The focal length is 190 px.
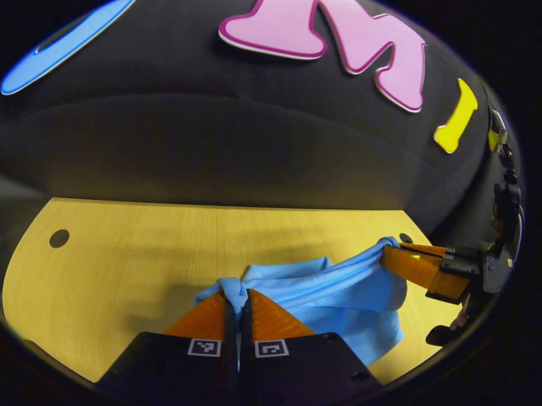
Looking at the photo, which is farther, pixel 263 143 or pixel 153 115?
pixel 263 143

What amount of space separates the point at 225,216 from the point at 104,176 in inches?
9.77

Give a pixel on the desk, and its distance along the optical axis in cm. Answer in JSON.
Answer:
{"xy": [111, 272], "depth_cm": 19.2}

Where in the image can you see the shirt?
(336, 290)

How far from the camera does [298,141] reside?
265 mm

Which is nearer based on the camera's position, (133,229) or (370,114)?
(370,114)

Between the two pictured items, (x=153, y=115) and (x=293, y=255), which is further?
(x=293, y=255)

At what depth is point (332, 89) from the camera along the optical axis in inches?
7.80

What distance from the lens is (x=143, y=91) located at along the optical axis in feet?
0.476

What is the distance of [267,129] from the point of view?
23.8 cm

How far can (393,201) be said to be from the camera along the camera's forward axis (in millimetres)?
485

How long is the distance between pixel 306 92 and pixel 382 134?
0.555 feet

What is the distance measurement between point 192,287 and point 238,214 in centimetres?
18.8

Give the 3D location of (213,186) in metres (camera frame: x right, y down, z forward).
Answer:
(-0.098, -0.031, 0.317)

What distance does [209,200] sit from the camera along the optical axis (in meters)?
0.346

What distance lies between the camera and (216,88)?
17.2cm

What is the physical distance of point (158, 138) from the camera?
209 mm

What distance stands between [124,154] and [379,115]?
1.306ft

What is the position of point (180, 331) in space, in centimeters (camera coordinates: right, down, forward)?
(-4.2, 7.3, 6.7)
